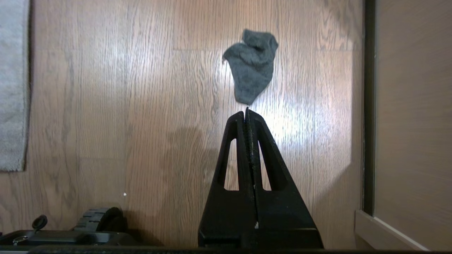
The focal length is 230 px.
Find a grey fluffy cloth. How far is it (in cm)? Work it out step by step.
Position in the image: (248, 55)
Edge pixels: (240, 102), (254, 31)
Apparent size = sqrt((254 - 240)^2 + (102 - 31)^2) = 72 px
Physical size: about 17.9 cm
Distance from the camera = focal length * physical size / apparent size = 230 * 17.9 / 72 = 57.2 cm
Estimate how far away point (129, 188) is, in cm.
60.9
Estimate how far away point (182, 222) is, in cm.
60.2
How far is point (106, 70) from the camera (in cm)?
62.0
